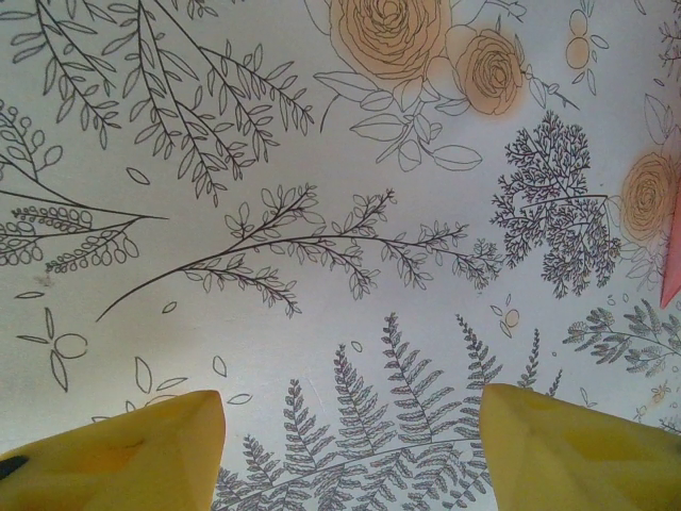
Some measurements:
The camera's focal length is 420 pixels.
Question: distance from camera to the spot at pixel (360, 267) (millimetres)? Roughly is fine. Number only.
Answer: 130

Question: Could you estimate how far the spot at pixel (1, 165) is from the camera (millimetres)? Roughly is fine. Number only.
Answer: 88

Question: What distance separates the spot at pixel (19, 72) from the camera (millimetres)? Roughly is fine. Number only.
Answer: 87

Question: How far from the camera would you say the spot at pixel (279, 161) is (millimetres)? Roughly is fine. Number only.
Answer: 113

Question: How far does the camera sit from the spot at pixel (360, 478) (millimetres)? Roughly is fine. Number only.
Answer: 144

